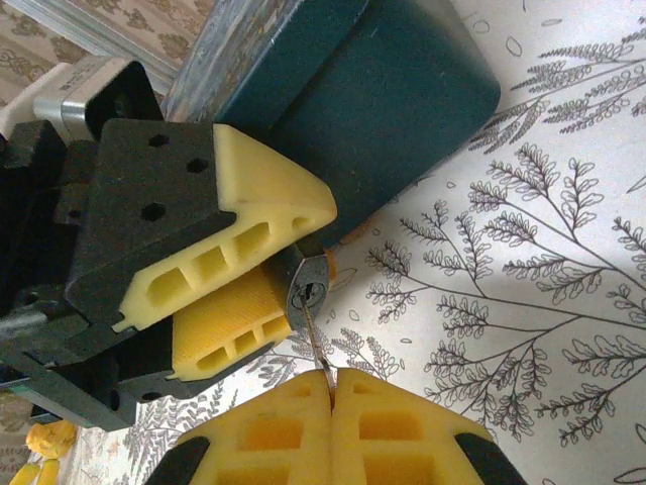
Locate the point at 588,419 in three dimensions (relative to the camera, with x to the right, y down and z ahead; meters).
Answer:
(0.062, 0.042, 0.092)

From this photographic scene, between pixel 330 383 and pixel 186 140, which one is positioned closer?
pixel 330 383

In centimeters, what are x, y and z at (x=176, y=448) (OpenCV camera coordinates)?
(-2.4, 3.3, 6.2)

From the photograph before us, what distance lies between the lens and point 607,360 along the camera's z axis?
9.4cm

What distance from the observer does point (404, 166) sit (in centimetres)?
14.0

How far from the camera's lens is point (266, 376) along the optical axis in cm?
19.3

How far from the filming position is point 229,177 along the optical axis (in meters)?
0.095

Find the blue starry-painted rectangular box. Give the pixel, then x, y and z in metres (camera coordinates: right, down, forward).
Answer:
[404, 101], at (0.024, -0.042, 0.119)

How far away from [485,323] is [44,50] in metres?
0.814

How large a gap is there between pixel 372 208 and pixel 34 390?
121 mm

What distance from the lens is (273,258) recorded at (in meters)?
0.115

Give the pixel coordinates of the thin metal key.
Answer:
(318,350)

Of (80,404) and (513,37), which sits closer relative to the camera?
(80,404)

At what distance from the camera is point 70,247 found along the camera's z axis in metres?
0.099

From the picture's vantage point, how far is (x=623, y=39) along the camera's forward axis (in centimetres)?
11.9

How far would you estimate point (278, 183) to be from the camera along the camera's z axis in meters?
0.103

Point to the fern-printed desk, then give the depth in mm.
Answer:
[565, 303], 105 mm

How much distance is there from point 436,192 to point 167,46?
2.357 feet

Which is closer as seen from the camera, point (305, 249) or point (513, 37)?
point (305, 249)

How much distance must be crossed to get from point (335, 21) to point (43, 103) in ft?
0.348
